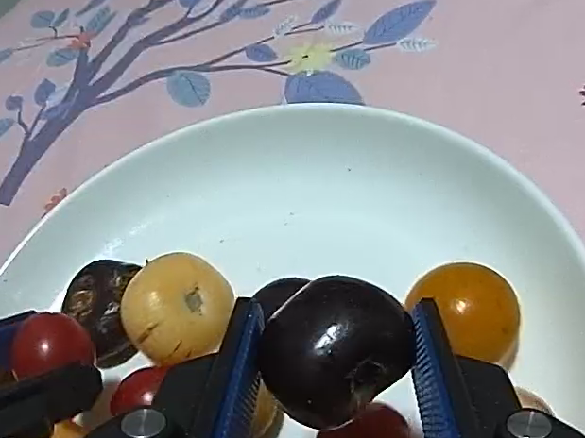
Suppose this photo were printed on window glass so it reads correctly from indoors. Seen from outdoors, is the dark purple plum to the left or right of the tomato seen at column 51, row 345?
left
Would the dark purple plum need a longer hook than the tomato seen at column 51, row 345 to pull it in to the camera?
no
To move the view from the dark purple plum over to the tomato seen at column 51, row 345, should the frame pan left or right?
left
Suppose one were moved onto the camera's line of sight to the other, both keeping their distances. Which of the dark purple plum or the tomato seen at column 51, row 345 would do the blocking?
the dark purple plum
